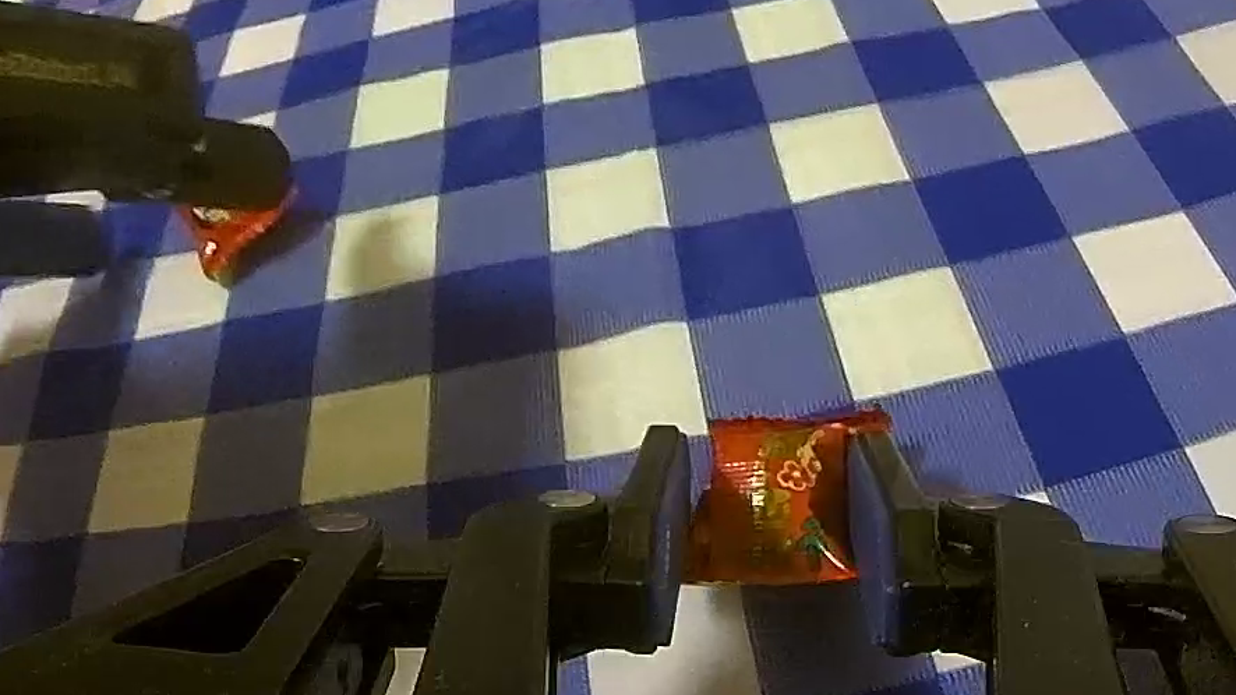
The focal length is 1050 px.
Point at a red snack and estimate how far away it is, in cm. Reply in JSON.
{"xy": [773, 508], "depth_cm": 13.4}
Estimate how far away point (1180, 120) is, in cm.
23.8
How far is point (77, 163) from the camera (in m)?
0.135
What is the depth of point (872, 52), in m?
0.271
